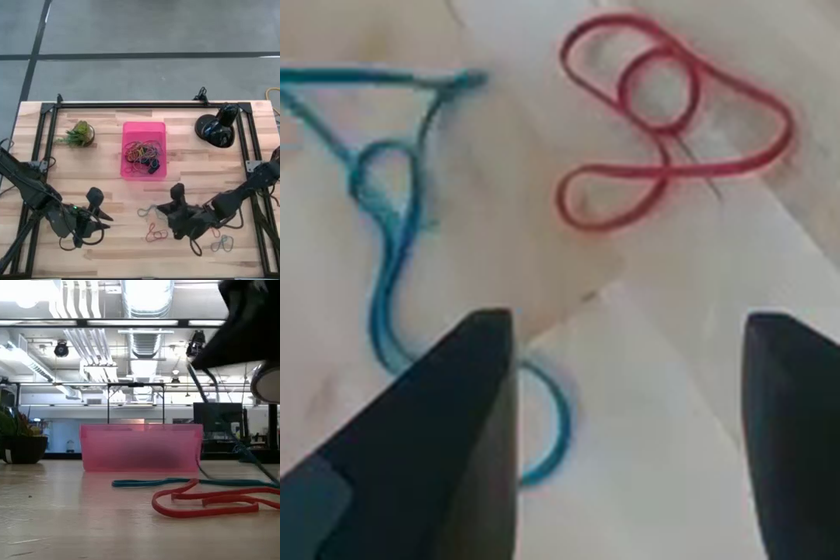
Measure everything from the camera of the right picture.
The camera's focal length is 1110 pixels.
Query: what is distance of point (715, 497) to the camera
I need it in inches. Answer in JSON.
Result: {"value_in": 10.8}
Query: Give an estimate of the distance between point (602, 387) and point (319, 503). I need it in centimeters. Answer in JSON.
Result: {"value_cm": 23.4}
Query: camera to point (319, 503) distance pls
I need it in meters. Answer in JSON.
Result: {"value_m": 0.069}
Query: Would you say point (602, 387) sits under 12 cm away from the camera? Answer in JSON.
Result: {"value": false}
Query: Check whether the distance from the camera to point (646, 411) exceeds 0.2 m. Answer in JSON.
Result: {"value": true}
